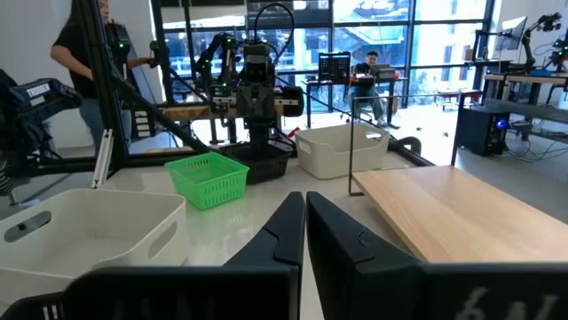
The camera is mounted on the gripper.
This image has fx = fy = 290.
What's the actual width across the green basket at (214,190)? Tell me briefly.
14 cm, roughly.

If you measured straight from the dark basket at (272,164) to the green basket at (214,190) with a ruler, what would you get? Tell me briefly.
Close to 15 cm.

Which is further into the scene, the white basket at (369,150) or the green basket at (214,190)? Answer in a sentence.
The white basket is more distant.

